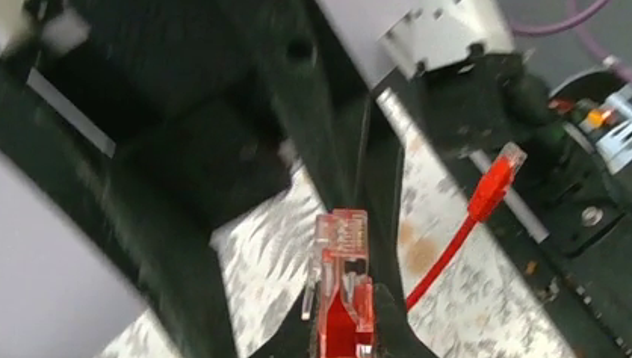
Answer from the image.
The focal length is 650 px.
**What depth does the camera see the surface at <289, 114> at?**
About 18.0 cm from the camera.

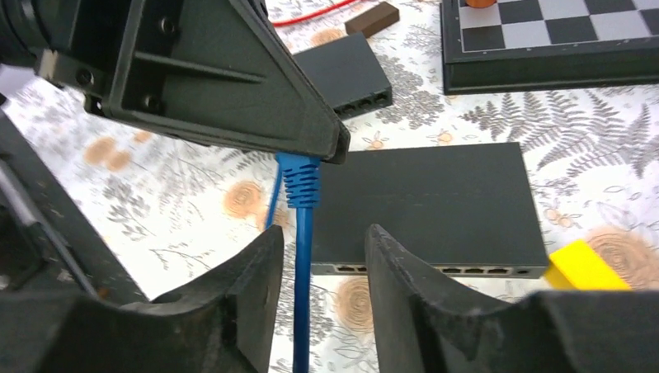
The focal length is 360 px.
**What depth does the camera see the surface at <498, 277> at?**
About 24.5 cm from the camera.

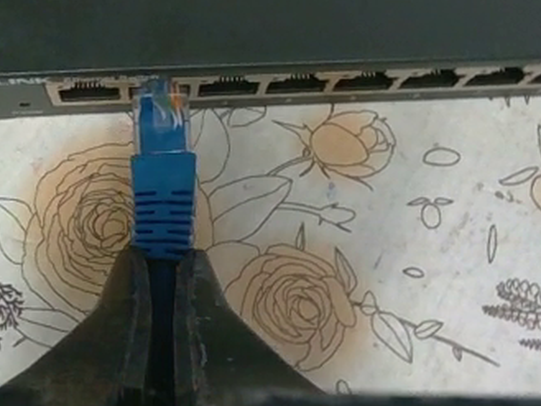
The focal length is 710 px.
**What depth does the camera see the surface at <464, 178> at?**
About 16.8 cm from the camera.

